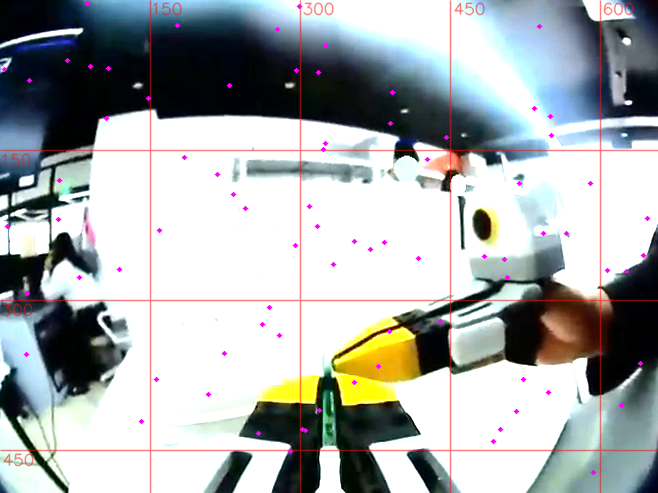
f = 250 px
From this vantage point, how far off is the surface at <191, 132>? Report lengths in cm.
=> Roughly 236 centimeters
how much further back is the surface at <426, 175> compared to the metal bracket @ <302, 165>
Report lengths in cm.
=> Roughly 109 centimeters
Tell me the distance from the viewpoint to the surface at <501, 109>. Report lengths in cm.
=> Roughly 277 centimeters
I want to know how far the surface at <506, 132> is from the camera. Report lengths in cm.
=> Roughly 342 centimeters
